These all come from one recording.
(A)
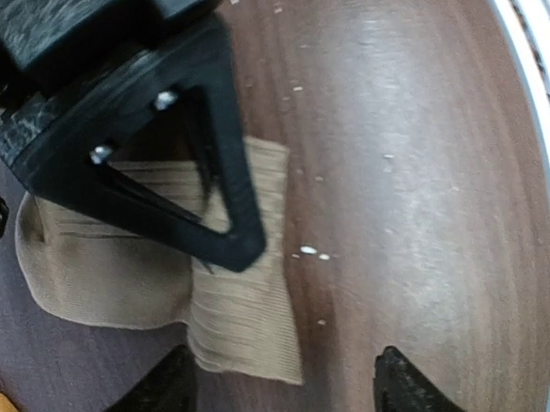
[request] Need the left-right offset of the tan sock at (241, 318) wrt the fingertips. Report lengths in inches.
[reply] 0.7 in to the left
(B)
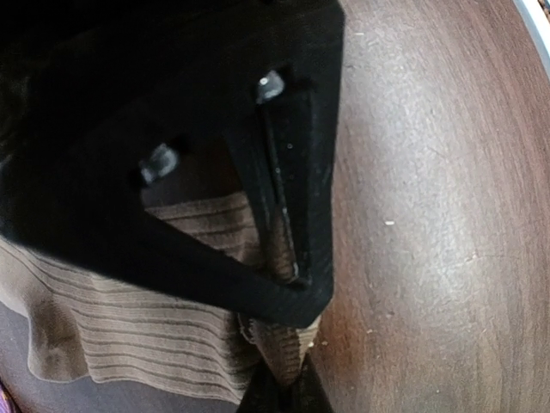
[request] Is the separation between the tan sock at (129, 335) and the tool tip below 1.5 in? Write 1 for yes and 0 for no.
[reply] 0
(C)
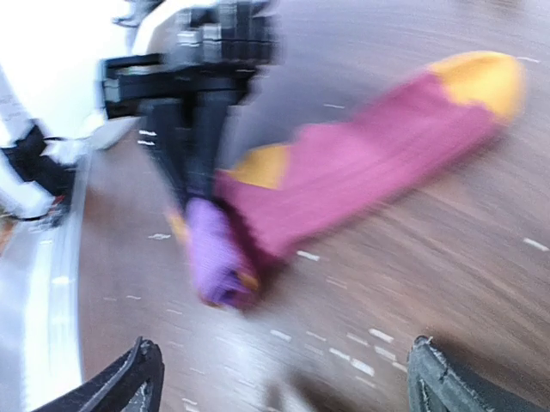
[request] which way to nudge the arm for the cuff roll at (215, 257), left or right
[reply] left
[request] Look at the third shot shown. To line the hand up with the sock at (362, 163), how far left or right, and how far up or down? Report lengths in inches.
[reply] 1.7 in to the right; 1.8 in up
